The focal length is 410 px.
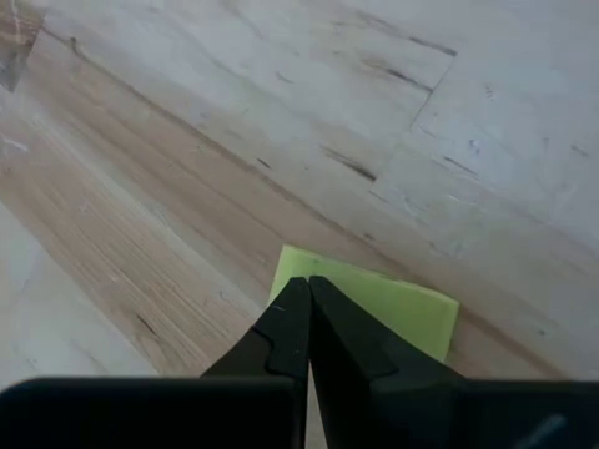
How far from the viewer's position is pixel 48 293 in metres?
0.135

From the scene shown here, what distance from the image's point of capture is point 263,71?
0.346 ft

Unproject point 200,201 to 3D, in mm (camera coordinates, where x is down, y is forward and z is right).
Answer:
(-6, 112, -28)

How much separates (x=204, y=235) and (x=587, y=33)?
9.6cm

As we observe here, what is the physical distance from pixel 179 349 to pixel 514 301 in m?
0.087

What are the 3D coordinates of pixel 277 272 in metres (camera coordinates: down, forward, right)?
(0.012, 0.104, -0.006)

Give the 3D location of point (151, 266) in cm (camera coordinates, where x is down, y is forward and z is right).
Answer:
(1.3, 11.9, -4.4)

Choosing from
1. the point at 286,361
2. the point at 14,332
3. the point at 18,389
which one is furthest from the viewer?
the point at 14,332

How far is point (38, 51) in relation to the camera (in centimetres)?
13.6

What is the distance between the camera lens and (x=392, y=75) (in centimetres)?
9.4

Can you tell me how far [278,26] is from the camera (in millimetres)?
104

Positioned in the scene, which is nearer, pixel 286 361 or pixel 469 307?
pixel 286 361

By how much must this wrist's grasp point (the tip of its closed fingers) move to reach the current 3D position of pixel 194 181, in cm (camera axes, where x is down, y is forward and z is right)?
(-3.1, 0.4, -3.2)

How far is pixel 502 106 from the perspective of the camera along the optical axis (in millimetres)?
87

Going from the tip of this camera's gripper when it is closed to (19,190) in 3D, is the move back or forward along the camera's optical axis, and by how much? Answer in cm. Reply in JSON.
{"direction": "forward", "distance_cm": 3.0}

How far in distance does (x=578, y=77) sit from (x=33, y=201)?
0.160 meters

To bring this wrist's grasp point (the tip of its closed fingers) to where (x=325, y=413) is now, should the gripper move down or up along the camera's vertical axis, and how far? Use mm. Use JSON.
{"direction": "down", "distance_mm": 22}

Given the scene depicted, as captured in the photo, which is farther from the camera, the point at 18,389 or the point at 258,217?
the point at 258,217

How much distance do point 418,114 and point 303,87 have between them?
0.094ft

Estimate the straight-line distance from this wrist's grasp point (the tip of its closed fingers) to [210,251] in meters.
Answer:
0.030

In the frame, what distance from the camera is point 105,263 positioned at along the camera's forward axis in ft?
0.411

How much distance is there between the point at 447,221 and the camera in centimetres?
9.0

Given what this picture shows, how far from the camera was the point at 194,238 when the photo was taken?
0.113 m

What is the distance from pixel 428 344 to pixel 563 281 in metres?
0.029

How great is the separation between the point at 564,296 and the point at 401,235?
33 mm

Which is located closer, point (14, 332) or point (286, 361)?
point (286, 361)

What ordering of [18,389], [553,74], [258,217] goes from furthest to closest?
[258,217] > [553,74] > [18,389]
